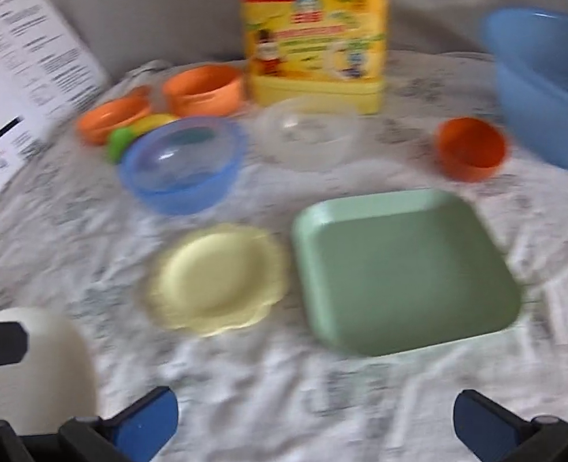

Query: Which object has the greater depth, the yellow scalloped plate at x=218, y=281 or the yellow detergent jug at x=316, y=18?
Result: The yellow detergent jug.
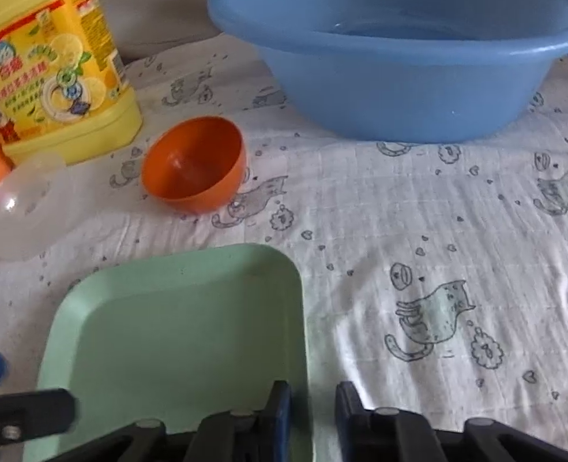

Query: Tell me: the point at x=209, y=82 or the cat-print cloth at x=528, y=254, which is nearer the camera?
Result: The cat-print cloth at x=528, y=254.
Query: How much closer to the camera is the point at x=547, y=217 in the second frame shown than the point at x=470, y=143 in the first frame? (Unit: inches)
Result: 6.1 inches.
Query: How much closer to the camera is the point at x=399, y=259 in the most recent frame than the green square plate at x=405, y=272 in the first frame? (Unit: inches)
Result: 3.1 inches.
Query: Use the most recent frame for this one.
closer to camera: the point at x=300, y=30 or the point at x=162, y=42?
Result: The point at x=300, y=30.
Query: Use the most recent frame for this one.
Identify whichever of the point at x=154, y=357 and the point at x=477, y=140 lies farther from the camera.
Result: The point at x=477, y=140.
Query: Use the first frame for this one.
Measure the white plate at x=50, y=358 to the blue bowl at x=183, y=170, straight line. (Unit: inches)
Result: 8.4 inches.
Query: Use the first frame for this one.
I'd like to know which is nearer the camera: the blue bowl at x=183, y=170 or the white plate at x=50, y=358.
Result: The white plate.
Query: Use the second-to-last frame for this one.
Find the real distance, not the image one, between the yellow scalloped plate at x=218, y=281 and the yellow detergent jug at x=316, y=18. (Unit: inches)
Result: 10.8 inches.
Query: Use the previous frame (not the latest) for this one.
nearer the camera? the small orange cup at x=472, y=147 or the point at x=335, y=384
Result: The point at x=335, y=384.
